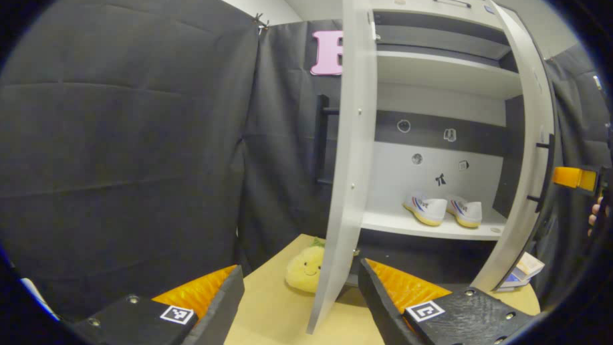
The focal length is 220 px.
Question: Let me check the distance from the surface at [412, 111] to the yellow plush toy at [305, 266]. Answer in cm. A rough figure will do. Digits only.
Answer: 72

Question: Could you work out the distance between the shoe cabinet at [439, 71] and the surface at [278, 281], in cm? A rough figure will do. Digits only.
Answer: 96

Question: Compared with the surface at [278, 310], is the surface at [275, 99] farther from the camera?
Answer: yep

